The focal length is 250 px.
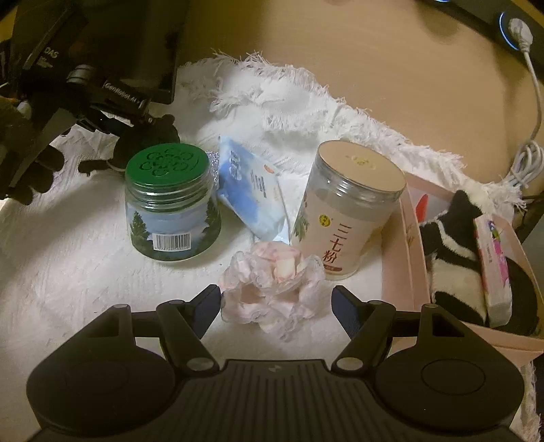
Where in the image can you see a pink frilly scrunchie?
[272,285]

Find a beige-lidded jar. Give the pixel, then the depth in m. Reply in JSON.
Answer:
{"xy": [350, 217], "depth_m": 0.170}

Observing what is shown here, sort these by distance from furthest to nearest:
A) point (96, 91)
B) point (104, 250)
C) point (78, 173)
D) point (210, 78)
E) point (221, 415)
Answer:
point (210, 78) > point (78, 173) > point (104, 250) > point (96, 91) > point (221, 415)

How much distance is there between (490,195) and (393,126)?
17.8 centimetres

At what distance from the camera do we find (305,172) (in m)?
0.324

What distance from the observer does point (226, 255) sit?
0.709ft

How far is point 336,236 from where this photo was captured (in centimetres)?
18.3

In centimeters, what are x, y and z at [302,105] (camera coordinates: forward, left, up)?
(29.3, -3.3, 16.1)

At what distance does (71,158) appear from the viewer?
0.254 meters

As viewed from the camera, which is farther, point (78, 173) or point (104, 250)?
point (78, 173)

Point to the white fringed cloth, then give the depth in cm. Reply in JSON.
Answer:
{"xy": [68, 272], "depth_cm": 16.6}

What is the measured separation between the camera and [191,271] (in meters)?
0.197

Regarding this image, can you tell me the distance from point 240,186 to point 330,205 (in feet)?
0.290

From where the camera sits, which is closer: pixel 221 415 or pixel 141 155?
pixel 221 415

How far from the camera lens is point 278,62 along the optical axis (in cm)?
30.2

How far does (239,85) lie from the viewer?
296 millimetres

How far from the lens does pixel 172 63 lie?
225 millimetres

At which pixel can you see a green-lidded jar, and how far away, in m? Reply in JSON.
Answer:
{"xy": [169, 203], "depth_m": 0.158}

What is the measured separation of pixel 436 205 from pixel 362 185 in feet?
0.576

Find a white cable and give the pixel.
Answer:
(516, 27)

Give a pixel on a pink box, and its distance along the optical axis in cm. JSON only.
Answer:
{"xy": [401, 272], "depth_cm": 19.1}

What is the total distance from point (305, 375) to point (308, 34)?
37.7 centimetres

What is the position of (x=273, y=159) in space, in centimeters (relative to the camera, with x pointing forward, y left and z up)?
(31.8, 0.4, 9.4)
